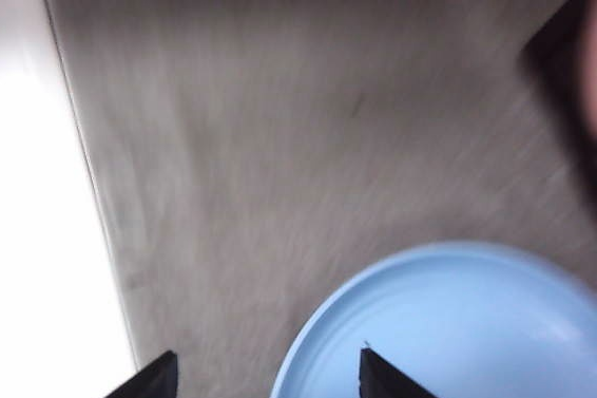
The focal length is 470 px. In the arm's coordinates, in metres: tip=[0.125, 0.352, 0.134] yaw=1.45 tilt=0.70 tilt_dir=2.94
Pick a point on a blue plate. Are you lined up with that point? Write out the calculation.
Blue plate: at (489, 326)
Going straight down, the gripper lands at: (250, 387)
Error right in the image ≈ 0.124 m
Error up in the image ≈ 0.032 m
Image right, in the arm's axes = (cos(yaw), sin(yaw)) = (cos(1.45), sin(1.45)) = (0.121, 0.993)
Image up, in the arm's axes = (-sin(yaw), cos(yaw)) = (-0.993, 0.121)
Move = error right · image right + error up · image up = 0.124 · (0.121, 0.993) + 0.032 · (-0.993, 0.121) = (-0.017, 0.127) m
Goal = tip + move = (0.125, 0.352) + (-0.017, 0.127) = (0.108, 0.479) m
Distance to move = √((-0.017)² + 0.127²) = 0.128 m
Lined up (within 0.02 m)? 0.128 ≥ 0.02, so no
